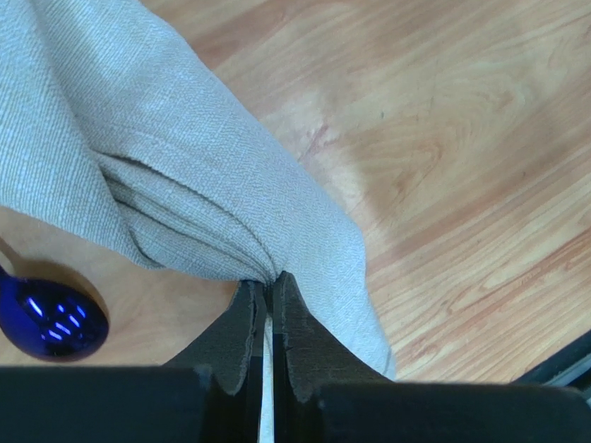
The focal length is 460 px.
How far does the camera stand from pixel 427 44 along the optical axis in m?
0.24

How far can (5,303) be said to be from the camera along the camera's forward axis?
7.62 inches

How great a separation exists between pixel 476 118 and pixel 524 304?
0.12 m

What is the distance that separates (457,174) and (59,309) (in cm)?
21.6

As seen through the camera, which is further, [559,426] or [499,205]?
[499,205]

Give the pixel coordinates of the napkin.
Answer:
(101, 147)

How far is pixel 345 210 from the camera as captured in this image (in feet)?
0.81

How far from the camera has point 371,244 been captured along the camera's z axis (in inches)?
10.01

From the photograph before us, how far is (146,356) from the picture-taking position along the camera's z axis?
9.16 inches

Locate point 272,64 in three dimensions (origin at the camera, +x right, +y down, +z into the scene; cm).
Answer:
(-1.1, -7.5, 21.9)

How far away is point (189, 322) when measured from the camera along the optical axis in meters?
0.23

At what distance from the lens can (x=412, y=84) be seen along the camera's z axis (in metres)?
0.24

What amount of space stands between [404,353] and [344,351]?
207 mm

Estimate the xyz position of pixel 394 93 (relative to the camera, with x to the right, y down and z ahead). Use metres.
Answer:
(0.051, -0.066, 0.239)

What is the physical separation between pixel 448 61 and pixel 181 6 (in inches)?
5.41

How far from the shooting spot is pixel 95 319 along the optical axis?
0.21m

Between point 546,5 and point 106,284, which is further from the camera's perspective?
point 546,5

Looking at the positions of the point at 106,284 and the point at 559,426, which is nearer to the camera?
the point at 559,426
